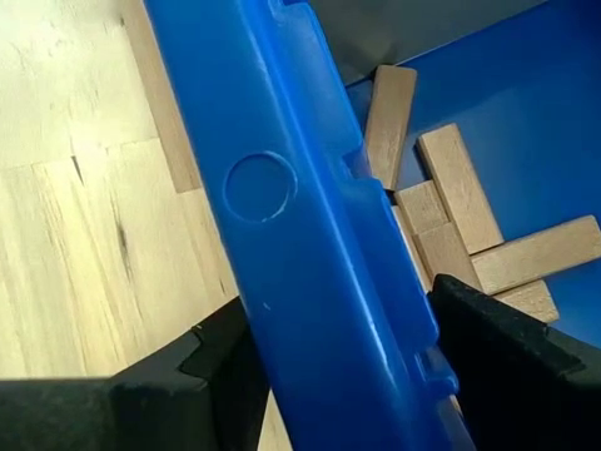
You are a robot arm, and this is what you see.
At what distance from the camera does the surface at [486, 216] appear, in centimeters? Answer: The surface at [486, 216] sits about 24.2 centimeters away.
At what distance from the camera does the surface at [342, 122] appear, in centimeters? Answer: The surface at [342, 122] sits about 6.7 centimeters away.
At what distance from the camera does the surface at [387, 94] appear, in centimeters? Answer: The surface at [387, 94] sits about 26.0 centimeters away.
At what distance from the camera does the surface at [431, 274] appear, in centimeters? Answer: The surface at [431, 274] sits about 23.3 centimeters away.
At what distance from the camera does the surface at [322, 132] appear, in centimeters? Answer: The surface at [322, 132] sits about 6.5 centimeters away.
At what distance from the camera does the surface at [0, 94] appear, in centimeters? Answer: The surface at [0, 94] sits about 22.6 centimeters away.
